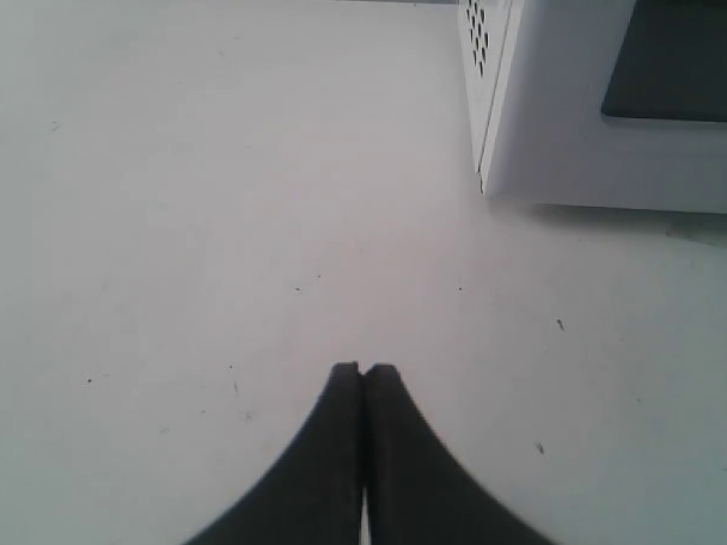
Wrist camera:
What's nearer the camera in this picture, the point at x=224, y=225 or the point at x=692, y=414? Answer: The point at x=692, y=414.
Based on this photo, what's the distance between the point at x=122, y=273 and the point at x=224, y=225, in m? Answer: Approx. 0.07 metres.
Looking at this photo, what's the depth of the point at x=122, y=273, in m? Answer: Approx. 0.32 metres.
